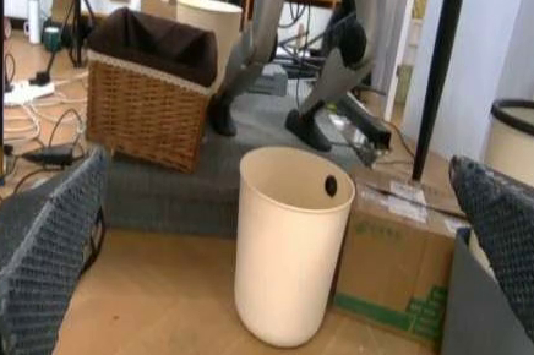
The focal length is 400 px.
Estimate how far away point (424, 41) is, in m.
1.88
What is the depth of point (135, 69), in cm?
95.9
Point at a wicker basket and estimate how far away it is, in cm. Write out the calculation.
Location: (145, 112)
Edge pixels: (88, 96), (202, 130)
Size in pixels = sqrt((202 - 88)**2 + (130 - 96)**2) = 119 px
True size ~ 29.0 cm
Distance from the camera = focal length * true size / size in pixels = 400 * 29.0 / 119 = 97.5 cm
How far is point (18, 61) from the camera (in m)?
2.04
